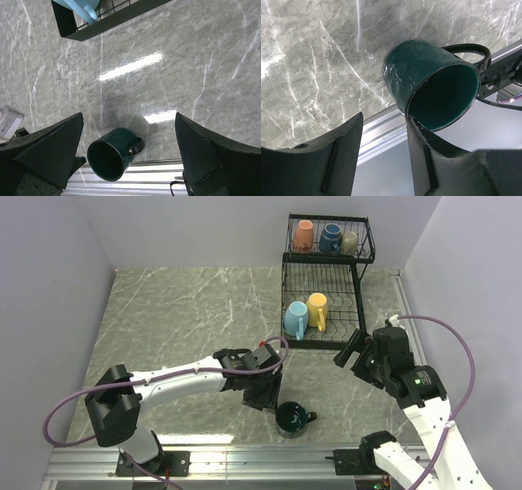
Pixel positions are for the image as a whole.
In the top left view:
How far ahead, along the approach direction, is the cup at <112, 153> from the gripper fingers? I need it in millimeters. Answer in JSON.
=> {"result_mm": 65}
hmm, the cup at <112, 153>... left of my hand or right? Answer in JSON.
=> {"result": "left"}
